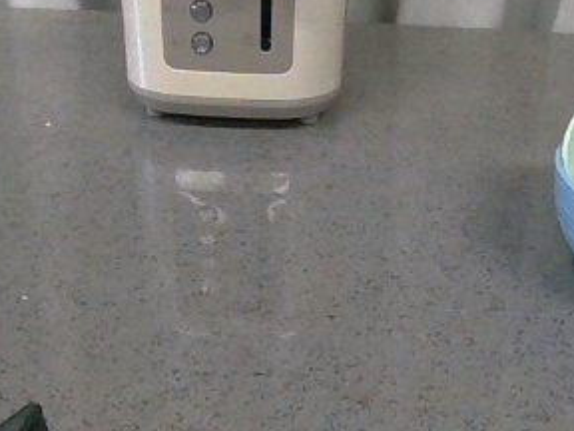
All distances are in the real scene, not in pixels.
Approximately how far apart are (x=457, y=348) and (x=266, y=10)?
26.0cm

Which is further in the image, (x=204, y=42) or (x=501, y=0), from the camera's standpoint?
(x=501, y=0)

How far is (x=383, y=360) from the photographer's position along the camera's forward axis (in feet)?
1.127

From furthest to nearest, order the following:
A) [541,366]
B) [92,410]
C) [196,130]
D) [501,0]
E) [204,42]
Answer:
[501,0]
[196,130]
[204,42]
[541,366]
[92,410]

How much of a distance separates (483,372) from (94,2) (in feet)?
2.038

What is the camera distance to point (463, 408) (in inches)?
12.50

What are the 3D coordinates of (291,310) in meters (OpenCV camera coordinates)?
(0.002, 0.045, 0.375)

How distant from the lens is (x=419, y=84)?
0.664 m

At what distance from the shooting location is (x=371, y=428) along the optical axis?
1.006ft

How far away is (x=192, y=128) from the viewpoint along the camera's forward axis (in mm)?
566

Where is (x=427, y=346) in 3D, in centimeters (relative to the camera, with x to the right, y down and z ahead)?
(6.3, 5.9, 35.3)

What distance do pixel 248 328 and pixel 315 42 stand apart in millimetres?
234

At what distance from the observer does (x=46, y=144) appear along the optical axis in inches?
21.06

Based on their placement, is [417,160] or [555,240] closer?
[555,240]

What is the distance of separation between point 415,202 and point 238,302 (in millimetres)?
148

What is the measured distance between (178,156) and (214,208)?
0.074 m

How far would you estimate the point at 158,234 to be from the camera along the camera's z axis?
1.426 feet

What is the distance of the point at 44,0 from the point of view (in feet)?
2.639

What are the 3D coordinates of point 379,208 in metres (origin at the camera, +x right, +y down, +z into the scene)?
(0.054, -0.004, 0.468)

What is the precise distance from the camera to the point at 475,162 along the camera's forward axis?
1.736 feet

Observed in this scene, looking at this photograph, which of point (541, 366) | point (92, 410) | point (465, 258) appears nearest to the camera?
point (92, 410)

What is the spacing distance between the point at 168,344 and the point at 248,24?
243 millimetres

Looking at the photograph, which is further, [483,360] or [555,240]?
[555,240]
